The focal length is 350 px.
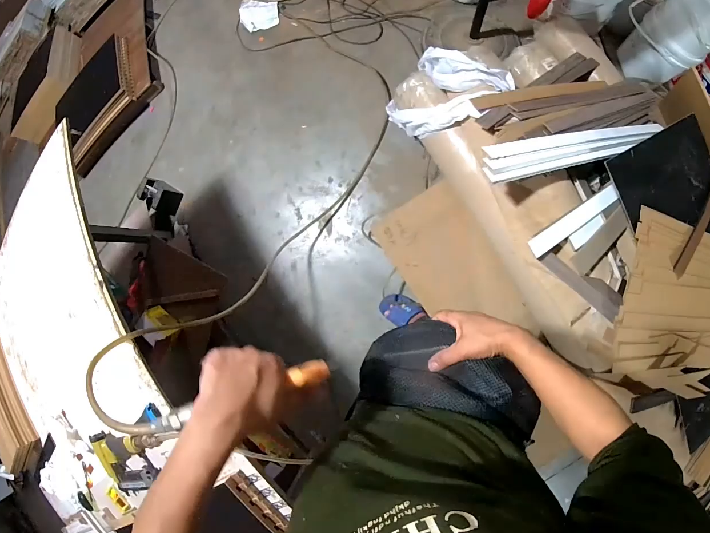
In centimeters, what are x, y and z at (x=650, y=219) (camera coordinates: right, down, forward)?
(71.2, -12.3, 63.5)

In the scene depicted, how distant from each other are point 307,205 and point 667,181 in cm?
119.0

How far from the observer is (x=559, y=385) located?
1.036ft

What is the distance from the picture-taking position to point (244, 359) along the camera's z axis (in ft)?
1.009

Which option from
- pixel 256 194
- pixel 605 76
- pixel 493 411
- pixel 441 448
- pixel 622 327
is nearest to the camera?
pixel 441 448

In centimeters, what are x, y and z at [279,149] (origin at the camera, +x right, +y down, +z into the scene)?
(-31.2, -45.3, 132.1)

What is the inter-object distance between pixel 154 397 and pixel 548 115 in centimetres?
112.8

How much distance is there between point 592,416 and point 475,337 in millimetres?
174

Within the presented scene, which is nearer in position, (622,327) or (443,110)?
(622,327)

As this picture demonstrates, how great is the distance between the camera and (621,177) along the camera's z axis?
2.144 feet

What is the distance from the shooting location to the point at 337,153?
129.1 centimetres

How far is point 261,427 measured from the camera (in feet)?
0.919

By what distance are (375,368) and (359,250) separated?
874mm

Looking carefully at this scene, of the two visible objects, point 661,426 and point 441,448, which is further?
point 661,426

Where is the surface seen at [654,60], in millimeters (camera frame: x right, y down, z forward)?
(1104, -844, 818)

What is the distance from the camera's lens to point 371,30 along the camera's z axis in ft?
4.081

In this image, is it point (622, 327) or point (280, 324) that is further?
point (280, 324)

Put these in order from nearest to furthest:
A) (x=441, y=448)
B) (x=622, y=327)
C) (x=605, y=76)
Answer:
(x=441, y=448), (x=622, y=327), (x=605, y=76)

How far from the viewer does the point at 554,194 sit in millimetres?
837

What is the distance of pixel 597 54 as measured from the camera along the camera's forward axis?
88.1 centimetres

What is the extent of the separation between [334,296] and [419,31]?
1.129 meters

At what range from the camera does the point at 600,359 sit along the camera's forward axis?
2.675 feet

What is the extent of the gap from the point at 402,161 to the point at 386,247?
0.329 m
